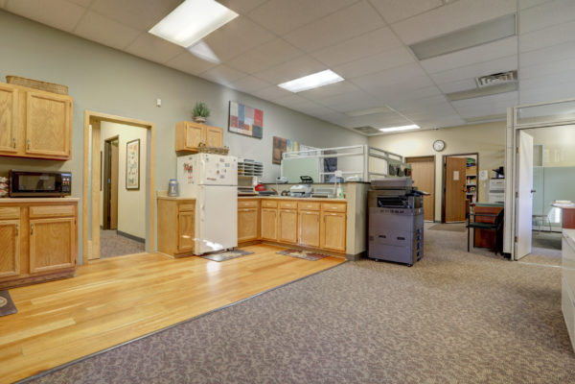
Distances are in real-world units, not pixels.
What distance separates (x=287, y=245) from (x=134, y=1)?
155 inches

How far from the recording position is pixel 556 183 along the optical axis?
6840 millimetres

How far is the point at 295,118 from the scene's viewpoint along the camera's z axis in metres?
7.11

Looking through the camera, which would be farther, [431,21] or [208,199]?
[208,199]

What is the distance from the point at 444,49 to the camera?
13.1 feet

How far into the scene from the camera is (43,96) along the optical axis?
3.16m

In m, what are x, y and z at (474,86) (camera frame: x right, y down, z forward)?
(3.56, -2.00, 5.36)

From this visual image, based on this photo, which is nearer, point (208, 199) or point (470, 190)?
point (208, 199)

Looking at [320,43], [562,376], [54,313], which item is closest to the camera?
[562,376]

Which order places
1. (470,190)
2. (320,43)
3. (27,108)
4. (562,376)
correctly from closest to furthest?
(562,376)
(27,108)
(320,43)
(470,190)

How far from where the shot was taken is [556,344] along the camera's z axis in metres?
1.92

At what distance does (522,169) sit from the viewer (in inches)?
168

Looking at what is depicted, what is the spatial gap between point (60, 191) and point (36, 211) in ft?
1.17

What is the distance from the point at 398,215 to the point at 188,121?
3.67 meters

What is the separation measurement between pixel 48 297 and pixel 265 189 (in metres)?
3.78

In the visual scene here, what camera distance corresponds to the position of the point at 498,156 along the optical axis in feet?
26.0

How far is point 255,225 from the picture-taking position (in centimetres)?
521

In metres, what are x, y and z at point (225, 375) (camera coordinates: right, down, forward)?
(-0.34, 1.02, 1.56)

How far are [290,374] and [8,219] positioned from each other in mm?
3141

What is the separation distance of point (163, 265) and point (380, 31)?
414 centimetres

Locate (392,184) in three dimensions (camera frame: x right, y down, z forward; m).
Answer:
(1.46, -0.10, 3.91)

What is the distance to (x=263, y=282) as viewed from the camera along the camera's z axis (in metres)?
3.11

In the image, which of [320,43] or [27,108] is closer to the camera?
[27,108]
